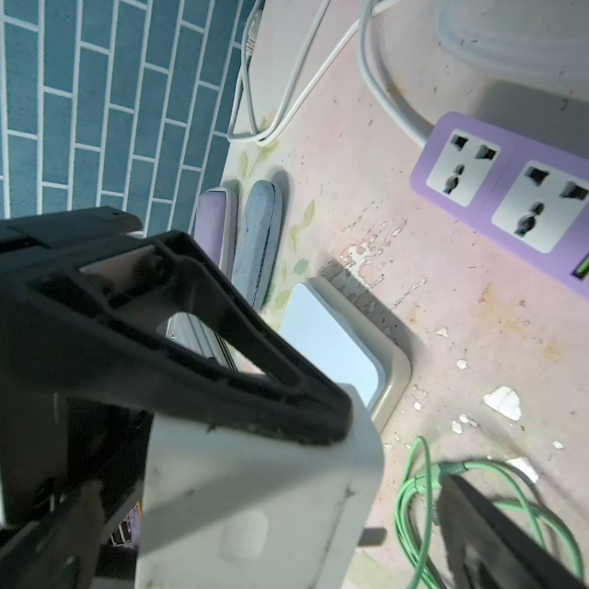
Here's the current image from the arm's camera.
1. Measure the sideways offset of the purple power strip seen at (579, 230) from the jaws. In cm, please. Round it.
Right 14 cm.
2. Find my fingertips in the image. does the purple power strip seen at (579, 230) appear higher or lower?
Higher.
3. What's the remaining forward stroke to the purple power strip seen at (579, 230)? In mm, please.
98 mm.
